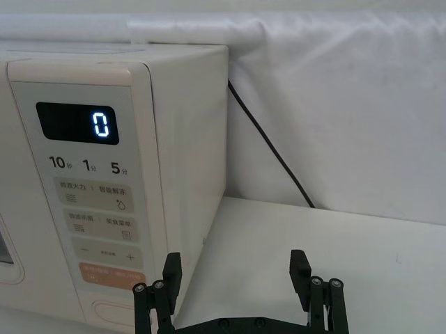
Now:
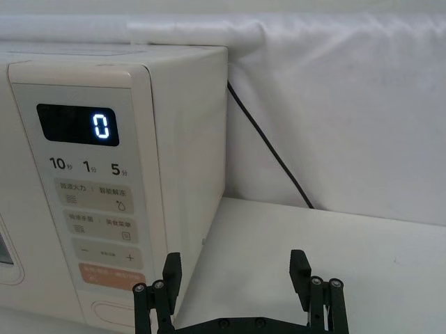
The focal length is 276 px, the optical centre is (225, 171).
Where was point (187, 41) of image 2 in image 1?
[188, 40]
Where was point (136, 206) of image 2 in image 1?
[136, 205]
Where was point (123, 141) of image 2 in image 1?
[123, 140]
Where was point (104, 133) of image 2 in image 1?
[103, 131]
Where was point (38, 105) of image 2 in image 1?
[38, 103]
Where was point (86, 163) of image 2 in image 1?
[85, 161]
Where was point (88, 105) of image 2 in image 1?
[87, 103]
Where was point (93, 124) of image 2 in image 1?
[93, 122]
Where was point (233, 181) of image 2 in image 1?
[233, 181]
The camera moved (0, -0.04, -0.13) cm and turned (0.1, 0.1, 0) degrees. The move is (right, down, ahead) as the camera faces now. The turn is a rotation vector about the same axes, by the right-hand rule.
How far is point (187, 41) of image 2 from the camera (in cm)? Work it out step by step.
Same point in image 1: (188, 40)
Lens distortion: small
Without the rotation = (188, 40) rotated by (-0.1, -0.1, 0) degrees = (188, 41)
Disparity in x = 188 − 187 = 1 px, too small to triangulate
Estimated depth ≈ 40.1 cm
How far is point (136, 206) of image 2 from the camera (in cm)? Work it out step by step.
Same point in image 1: (136, 205)
Lens distortion: small
Without the rotation = (136, 205) rotated by (-0.1, -0.1, 0) degrees = (135, 206)
Disparity in x = 135 − 136 = -1 px, too small to triangulate
Estimated depth ≈ 18.7 cm
